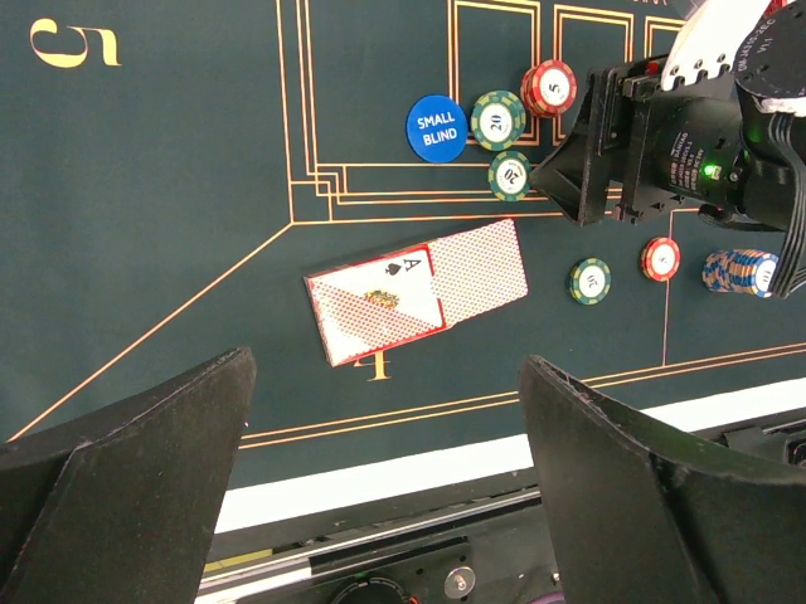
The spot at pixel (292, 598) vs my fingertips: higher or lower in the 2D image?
Lower
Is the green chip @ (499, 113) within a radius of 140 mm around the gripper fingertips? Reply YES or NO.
NO
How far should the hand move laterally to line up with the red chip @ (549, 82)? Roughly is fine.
Right by 114 mm
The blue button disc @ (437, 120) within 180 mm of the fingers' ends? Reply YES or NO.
NO
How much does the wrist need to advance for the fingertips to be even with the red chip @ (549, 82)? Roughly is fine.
291 mm
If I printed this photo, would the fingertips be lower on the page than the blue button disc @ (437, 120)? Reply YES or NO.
YES
